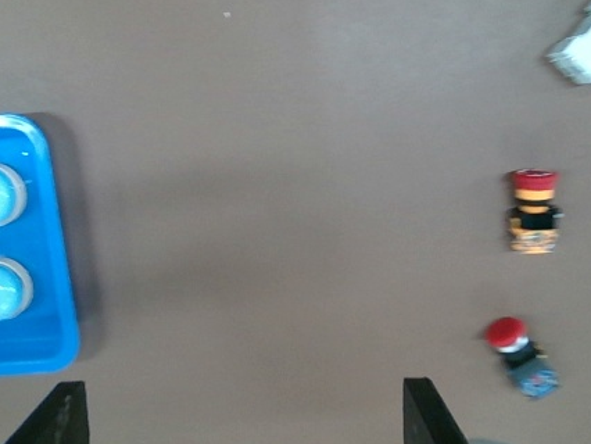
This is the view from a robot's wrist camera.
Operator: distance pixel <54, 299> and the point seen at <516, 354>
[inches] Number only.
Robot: 18.7
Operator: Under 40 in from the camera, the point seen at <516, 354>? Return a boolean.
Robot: true
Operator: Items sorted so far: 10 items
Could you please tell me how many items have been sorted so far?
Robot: So far, 10 items have been sorted.
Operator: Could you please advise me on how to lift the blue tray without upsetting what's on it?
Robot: Keep it level and lift slowly.
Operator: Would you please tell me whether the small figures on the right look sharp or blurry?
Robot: Slightly blurry.
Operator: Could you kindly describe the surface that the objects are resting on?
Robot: They are resting on a plain, smooth, greyish-brown surface.
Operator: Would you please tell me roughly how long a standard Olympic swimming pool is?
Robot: 50 metres.
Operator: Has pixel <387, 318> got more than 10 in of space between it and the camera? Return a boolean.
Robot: true
